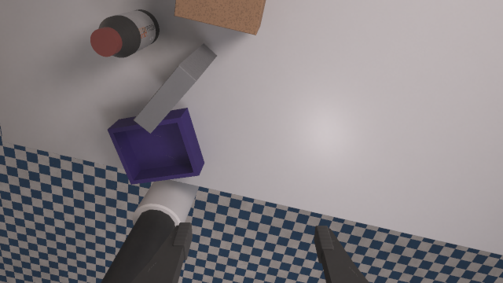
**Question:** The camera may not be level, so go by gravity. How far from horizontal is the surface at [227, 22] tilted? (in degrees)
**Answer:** 0 degrees

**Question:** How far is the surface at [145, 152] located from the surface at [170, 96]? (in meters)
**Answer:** 0.205m

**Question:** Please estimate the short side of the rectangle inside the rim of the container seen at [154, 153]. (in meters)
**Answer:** 0.085m

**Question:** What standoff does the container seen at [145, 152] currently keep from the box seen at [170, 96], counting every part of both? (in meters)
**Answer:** 0.016m

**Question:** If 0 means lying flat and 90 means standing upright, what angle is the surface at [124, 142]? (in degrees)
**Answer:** 89 degrees

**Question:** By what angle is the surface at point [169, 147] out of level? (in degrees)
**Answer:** 0 degrees

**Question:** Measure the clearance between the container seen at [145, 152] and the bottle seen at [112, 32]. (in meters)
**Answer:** 0.101m

